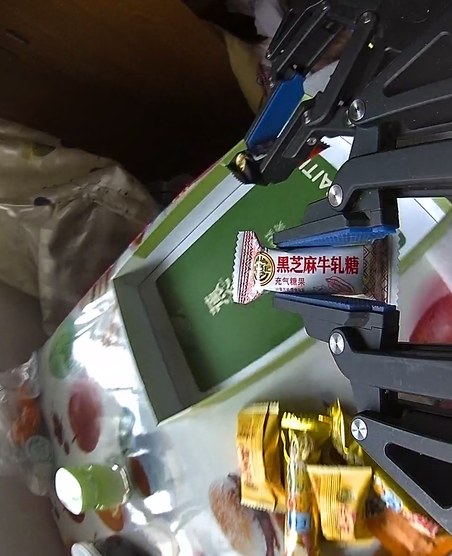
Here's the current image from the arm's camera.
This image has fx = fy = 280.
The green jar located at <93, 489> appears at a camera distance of 7.7 in.
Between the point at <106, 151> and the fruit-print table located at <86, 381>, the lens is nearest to the fruit-print table located at <86, 381>.
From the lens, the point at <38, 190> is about 18.3 in away.
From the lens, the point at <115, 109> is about 27.3 in away.
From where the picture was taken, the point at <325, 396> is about 6.5 in away.
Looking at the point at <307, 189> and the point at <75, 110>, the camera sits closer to the point at <307, 189>.
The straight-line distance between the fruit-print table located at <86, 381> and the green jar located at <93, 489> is 5.6 in.
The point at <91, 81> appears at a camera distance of 23.3 in.
